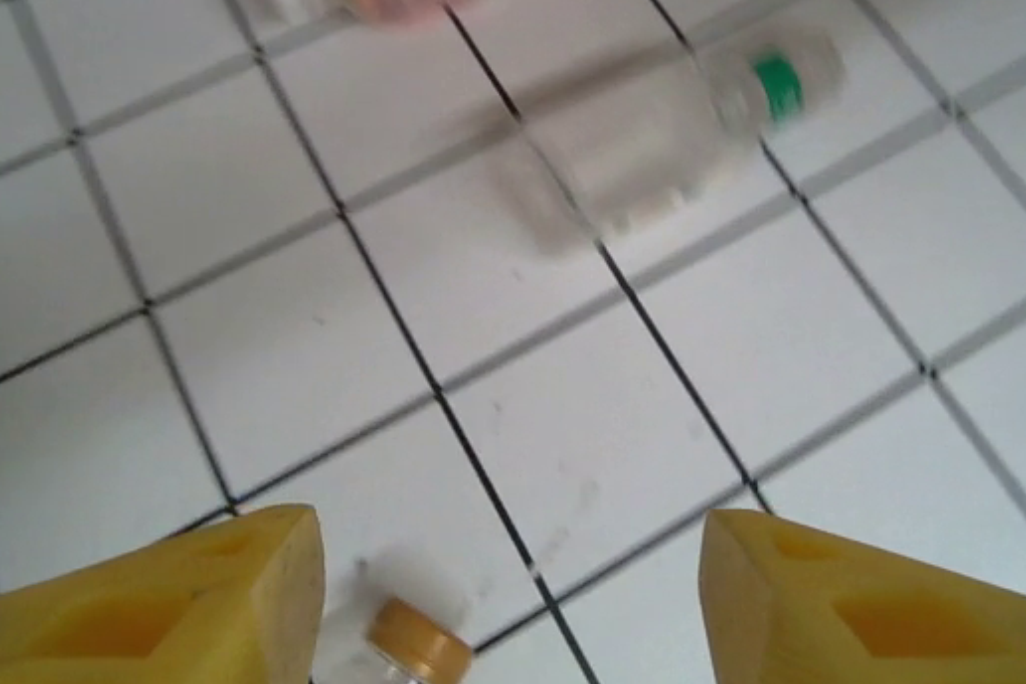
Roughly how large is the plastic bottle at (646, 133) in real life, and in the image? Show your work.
Actual size ≈ 16.4 cm
Endpoints: (517, 200), (828, 39)
Size in the image = √((828 - 517)² + (200 - 39)²) = 350 px
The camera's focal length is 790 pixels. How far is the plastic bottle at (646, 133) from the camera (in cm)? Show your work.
Distance from the camera = focal length × actual size / size in the image = 790 × 16.4 / 350 = 37.0 cm
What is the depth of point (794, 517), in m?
0.34
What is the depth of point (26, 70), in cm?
40.2
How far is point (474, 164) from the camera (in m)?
0.39
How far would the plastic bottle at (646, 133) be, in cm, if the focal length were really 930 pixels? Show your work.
Distance from the camera = focal length × actual size / size in the image = 930 × 16.4 / 350 = 43.6 cm
